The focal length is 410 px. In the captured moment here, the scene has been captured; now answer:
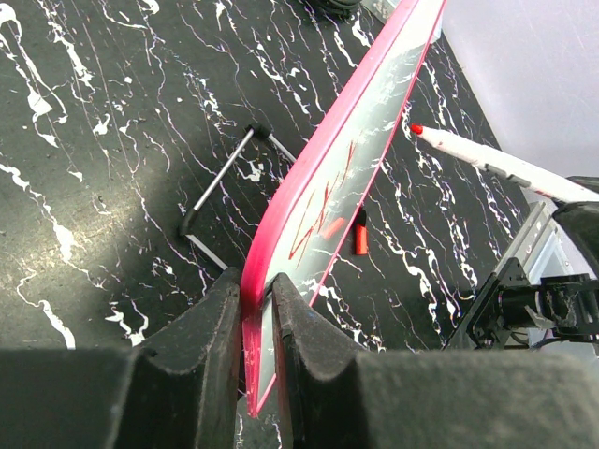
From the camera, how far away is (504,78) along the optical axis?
746 millimetres

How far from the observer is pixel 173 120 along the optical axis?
0.365 metres

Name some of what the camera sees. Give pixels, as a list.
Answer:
- thin black wire bracket (232, 160)

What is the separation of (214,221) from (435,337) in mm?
336

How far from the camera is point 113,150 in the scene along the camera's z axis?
323 mm

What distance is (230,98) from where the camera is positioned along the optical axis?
0.412 meters

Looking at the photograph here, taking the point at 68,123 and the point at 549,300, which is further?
the point at 549,300

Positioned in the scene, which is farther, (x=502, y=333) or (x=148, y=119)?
(x=502, y=333)

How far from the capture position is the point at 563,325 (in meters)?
0.546

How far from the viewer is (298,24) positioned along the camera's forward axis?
50.2cm

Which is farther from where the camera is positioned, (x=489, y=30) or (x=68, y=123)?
(x=489, y=30)

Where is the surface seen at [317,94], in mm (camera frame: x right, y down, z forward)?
(21, -158, 496)

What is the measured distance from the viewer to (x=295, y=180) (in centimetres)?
11.8

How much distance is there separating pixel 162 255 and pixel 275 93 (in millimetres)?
230

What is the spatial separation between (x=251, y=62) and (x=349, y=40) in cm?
18.5

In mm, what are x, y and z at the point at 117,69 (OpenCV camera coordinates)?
(-160, -136, 341)

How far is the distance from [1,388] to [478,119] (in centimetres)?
81.5

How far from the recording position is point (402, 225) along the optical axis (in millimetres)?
542
